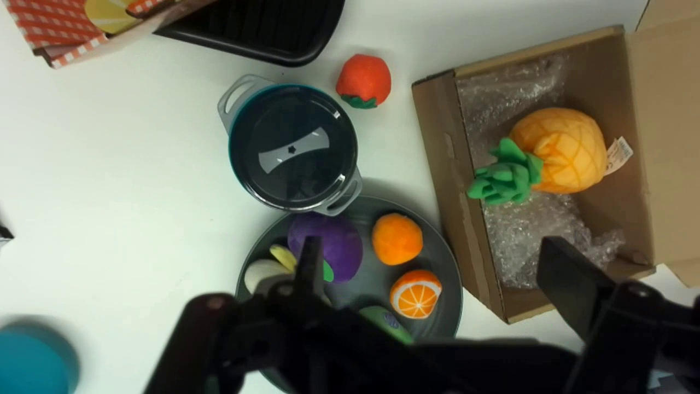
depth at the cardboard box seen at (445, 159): 0.392 m
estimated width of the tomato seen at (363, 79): 0.054 m
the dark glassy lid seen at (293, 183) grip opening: 0.114 m
